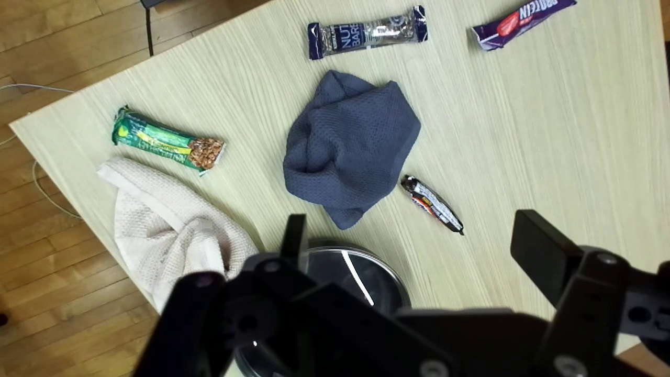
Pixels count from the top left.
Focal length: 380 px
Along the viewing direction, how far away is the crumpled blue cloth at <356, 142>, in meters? It's 0.525 meters away.
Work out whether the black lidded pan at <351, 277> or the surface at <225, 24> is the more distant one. It's the black lidded pan at <351, 277>.
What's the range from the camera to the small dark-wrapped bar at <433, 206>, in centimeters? The depth is 59.9 centimeters.
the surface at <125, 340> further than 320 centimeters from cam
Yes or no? No
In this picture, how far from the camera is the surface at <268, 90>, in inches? About 20.6 inches.
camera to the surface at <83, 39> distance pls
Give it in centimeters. I'd say 109.0 centimeters.
